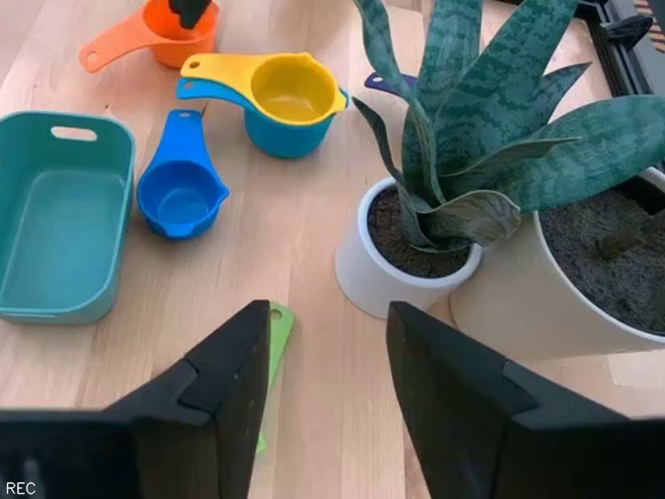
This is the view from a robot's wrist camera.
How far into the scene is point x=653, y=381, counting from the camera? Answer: 41.7 centimetres.
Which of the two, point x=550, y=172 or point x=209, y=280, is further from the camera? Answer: Point x=209, y=280.
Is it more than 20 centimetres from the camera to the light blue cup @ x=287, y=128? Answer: Yes.
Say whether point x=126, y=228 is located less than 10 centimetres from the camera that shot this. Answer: No.
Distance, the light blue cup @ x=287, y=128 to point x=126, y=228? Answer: 15.8 centimetres.
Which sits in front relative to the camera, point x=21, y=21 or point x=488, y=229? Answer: Point x=488, y=229.
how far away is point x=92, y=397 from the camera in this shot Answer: 29.1 centimetres.
